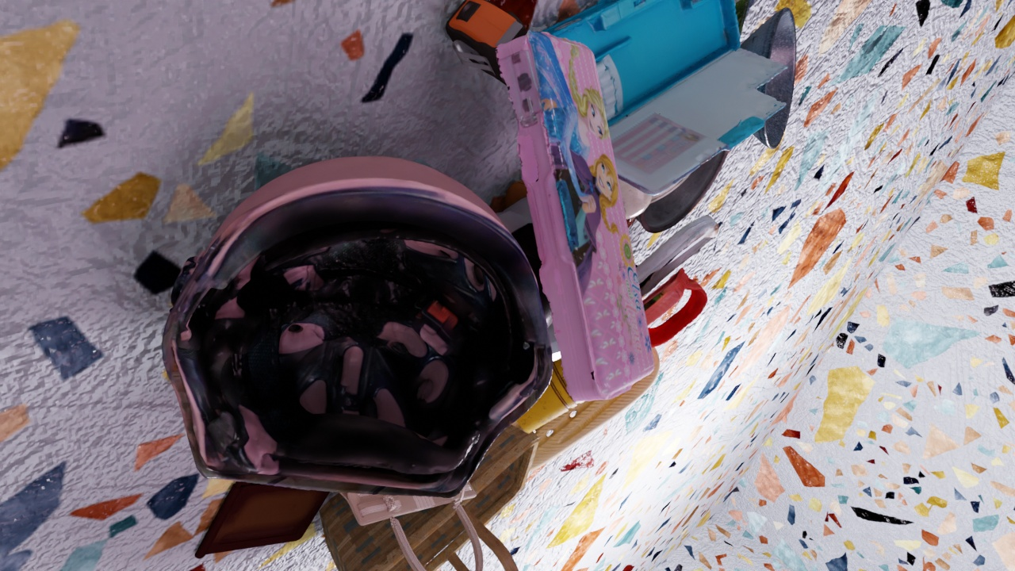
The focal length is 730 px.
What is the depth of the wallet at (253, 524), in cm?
70.0
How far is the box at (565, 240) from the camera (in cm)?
50.7
